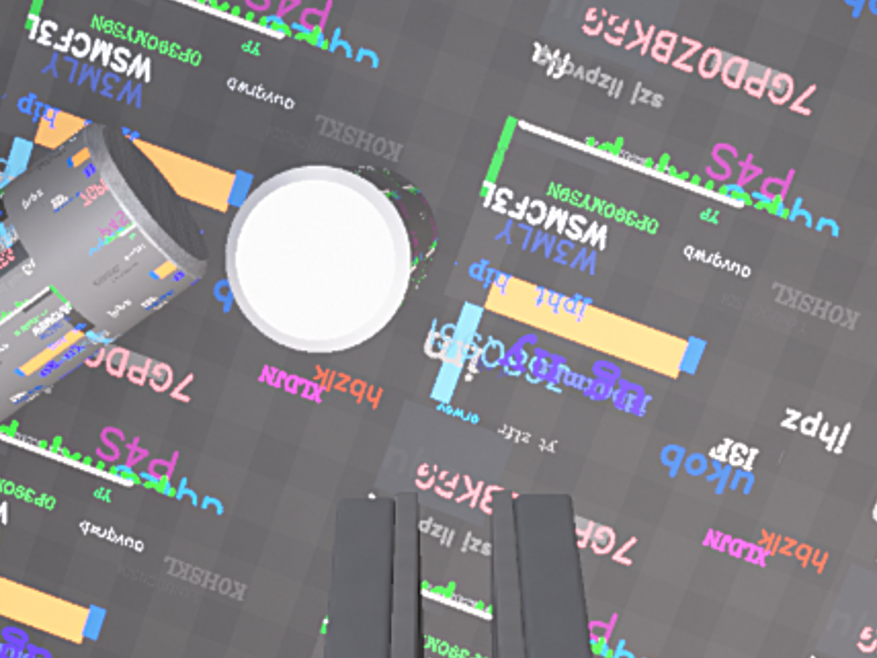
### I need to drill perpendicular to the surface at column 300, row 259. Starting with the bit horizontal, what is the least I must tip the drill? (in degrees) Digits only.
90

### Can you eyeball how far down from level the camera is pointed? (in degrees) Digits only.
83

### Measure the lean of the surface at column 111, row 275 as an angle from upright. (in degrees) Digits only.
59

